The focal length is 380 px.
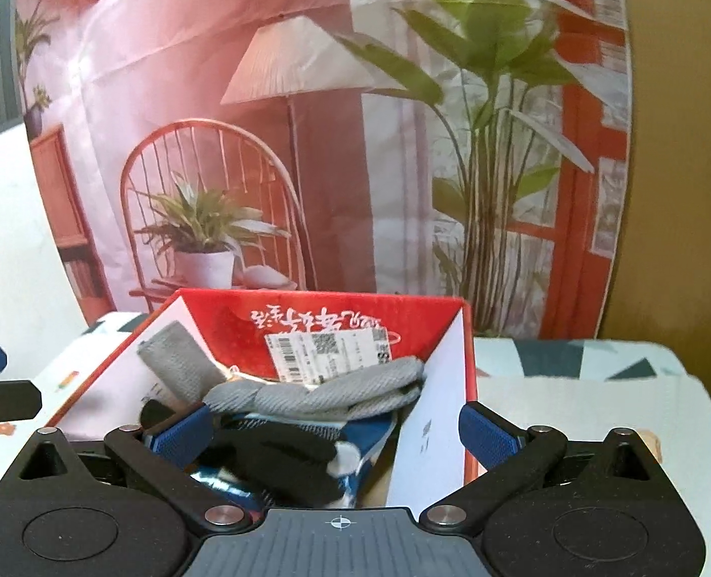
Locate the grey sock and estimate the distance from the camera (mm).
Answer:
(313, 396), 356 mm

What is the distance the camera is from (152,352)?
1.145ft

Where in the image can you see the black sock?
(282, 463)

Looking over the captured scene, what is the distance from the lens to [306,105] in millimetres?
557

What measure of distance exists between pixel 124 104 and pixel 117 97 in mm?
29

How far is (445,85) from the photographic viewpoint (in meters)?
0.494

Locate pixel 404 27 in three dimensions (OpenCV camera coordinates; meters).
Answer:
(0.077, -0.390, 0.461)

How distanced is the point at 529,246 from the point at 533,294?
0.089m

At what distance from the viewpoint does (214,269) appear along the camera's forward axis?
76.1cm

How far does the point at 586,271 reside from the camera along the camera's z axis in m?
0.560

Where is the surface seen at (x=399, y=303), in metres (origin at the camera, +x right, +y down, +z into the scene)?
(0.043, 0.014, 0.371)

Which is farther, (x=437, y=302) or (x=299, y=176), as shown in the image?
(x=299, y=176)

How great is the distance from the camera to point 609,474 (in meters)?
0.061

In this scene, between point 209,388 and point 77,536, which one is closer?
point 77,536

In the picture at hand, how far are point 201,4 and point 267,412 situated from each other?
669mm

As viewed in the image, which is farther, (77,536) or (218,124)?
(218,124)

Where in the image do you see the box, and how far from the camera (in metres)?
(455, 367), 0.302 metres

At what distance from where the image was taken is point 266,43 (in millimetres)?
513

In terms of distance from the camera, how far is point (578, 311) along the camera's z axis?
1.953 feet

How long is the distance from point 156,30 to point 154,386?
0.643m
